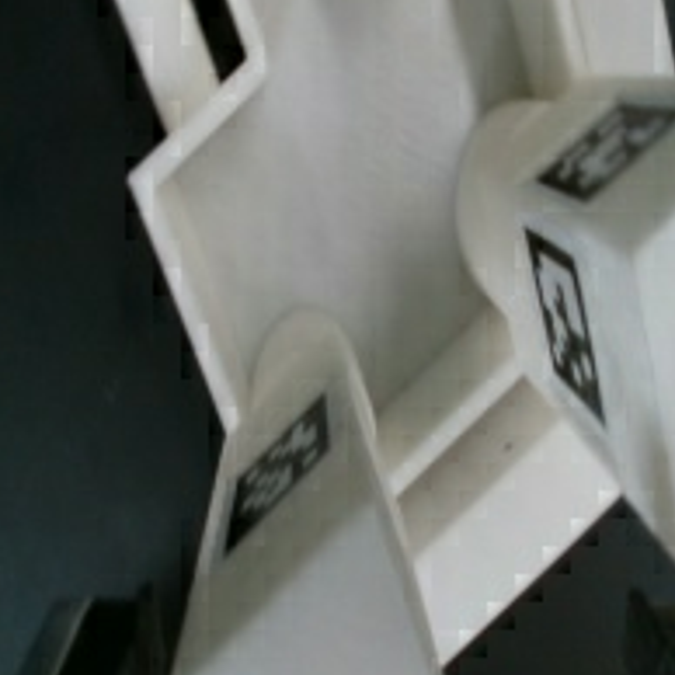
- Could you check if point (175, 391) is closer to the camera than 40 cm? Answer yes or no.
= yes
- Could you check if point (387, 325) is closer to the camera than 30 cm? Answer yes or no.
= yes
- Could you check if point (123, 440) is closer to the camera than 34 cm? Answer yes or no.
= yes
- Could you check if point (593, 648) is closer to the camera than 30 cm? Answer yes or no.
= yes
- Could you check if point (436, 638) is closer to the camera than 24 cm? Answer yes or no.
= yes
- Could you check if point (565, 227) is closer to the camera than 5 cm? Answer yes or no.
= no
